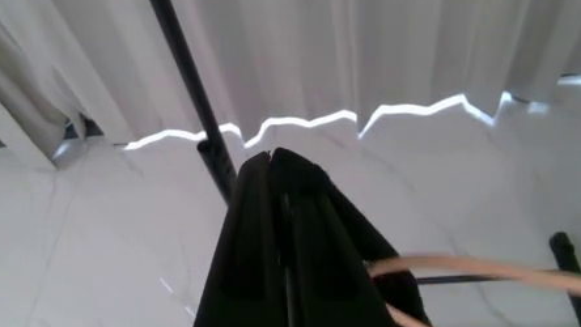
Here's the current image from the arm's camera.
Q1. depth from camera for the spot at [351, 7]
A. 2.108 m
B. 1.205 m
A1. B

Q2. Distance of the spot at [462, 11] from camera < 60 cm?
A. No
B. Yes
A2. A

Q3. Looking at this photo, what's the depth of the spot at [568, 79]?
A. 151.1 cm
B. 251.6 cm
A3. A

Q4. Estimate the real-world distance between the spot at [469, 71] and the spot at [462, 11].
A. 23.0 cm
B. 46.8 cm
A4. A

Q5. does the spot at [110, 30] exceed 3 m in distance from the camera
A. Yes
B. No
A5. B

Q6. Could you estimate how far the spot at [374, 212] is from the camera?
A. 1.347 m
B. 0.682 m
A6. A

